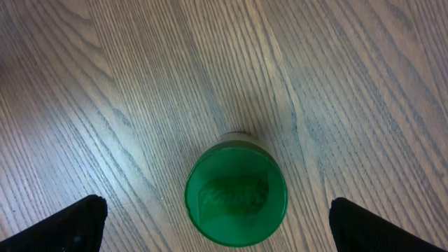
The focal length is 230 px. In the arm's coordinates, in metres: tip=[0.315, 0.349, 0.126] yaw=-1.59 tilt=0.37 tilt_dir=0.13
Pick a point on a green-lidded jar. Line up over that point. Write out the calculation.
Green-lidded jar: pixel (235, 187)
Where the gripper would land: (226, 176)
Offset right in the image: about 0.006 m
Offset up in the image: about -0.006 m
Image right, in the arm's axes = (cos(yaw), sin(yaw)) = (cos(-1.59), sin(-1.59)) = (-0.019, -1.000)
Image up, in the arm's axes = (-sin(yaw), cos(yaw)) = (1.000, -0.019)
Move = offset right * image right + offset up * image up = 0.006 * (-0.019, -1.000) + (-0.006) * (1.000, -0.019) = (-0.006, -0.006) m
Goal = tip + move = (0.315, 0.349) + (-0.006, -0.006) = (0.309, 0.343) m
Length of the move = sqrt((-0.006)^2 + (-0.006)^2) = 0.008 m
Lined up before moving (within 0.02 m)? 0.008 < 0.02, so yes
